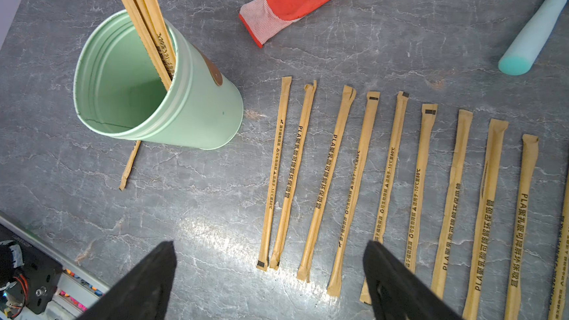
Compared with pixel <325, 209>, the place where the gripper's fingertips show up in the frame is lower.
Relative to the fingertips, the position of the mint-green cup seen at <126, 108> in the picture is higher.
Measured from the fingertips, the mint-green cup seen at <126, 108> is 8.0 in away.
